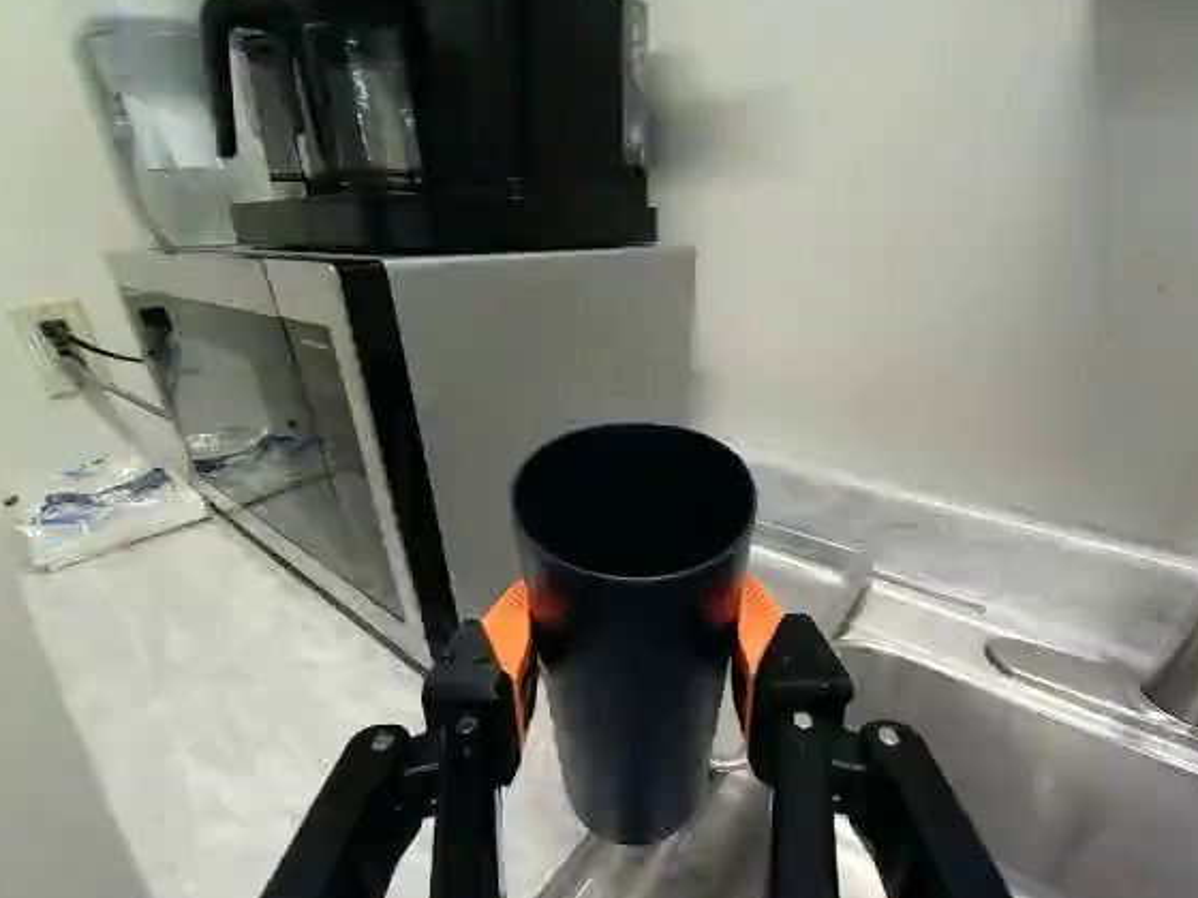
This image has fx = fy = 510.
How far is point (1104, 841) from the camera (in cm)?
39.5
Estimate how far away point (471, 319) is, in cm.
33.4
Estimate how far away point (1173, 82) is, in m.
0.338
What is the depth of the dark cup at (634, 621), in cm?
19.8
